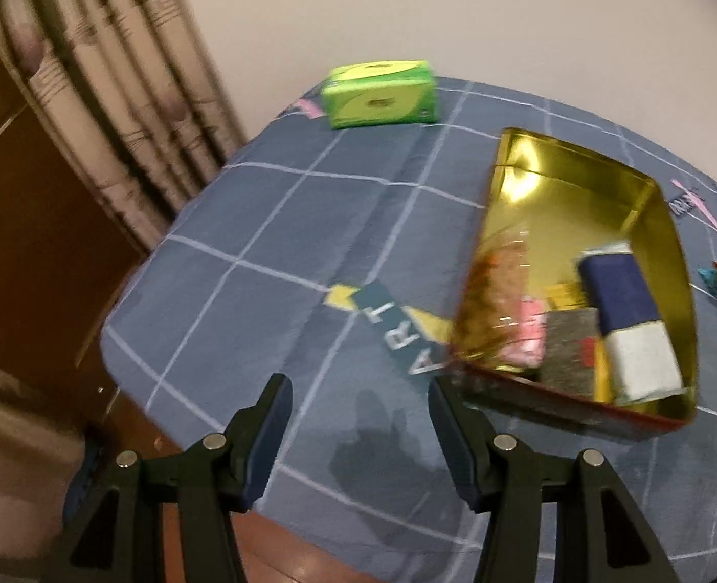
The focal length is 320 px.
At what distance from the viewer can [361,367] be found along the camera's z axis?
0.195m

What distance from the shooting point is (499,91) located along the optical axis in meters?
0.373

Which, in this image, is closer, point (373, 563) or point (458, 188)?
point (373, 563)

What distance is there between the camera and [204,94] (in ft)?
1.953

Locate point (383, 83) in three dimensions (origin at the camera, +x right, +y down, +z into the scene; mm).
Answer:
(29, -237, 300)

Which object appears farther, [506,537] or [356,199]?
[356,199]

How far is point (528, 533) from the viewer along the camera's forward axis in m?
0.041

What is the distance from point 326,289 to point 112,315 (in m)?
0.245

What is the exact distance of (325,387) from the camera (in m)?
0.192

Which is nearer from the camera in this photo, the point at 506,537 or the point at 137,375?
the point at 506,537

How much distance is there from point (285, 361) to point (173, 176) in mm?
680

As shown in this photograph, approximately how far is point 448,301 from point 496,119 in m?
0.280

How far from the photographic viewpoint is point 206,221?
1.002 feet

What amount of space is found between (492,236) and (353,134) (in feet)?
0.790

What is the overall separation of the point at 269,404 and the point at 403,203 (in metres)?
0.218

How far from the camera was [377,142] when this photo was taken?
328 mm

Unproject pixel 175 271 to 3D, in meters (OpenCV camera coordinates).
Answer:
(-0.183, -0.020, 0.274)

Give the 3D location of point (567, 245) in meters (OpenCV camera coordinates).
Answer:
(0.177, -0.039, 0.221)

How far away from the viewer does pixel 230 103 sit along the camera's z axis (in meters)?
0.672

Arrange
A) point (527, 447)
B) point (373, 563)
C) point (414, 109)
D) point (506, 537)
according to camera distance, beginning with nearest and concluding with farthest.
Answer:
point (506, 537) < point (527, 447) < point (373, 563) < point (414, 109)

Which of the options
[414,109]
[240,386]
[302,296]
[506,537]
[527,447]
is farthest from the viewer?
[414,109]

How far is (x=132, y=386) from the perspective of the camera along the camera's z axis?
0.701ft

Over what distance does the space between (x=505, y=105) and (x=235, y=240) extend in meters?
0.392
